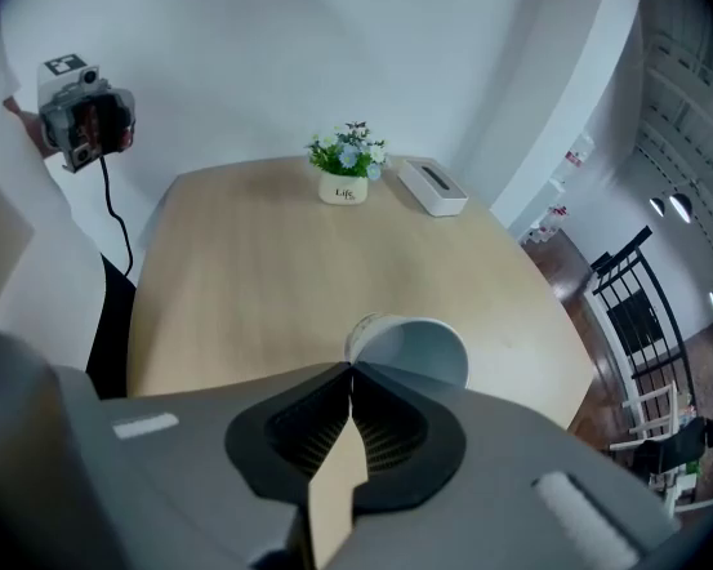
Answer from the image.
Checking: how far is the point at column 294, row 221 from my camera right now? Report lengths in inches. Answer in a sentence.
The depth of the point at column 294, row 221 is 16.0 in.
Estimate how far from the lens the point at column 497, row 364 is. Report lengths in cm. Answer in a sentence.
The distance between the lens and the point at column 497, row 364 is 31.7 cm.
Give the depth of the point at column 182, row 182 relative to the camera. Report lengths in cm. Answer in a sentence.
The camera is separated from the point at column 182, row 182 by 41.9 cm.
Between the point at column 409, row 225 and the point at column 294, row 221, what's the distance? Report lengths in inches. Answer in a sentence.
Between the point at column 409, row 225 and the point at column 294, row 221, the distance is 10.9 in.
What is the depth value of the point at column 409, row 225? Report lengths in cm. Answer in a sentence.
The point at column 409, row 225 is at a depth of 46.4 cm.
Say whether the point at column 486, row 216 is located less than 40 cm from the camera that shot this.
Nope.
